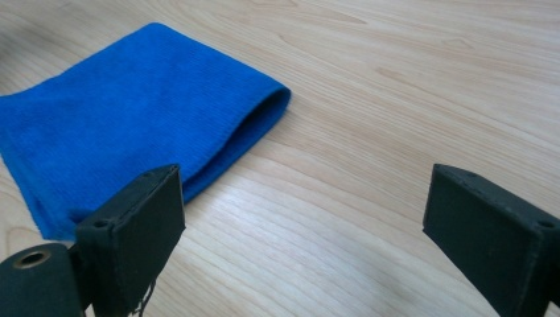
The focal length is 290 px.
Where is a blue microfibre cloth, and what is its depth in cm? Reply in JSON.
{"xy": [160, 103], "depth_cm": 18.9}
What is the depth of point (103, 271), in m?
0.06
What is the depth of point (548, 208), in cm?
13.9
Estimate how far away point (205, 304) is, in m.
0.13
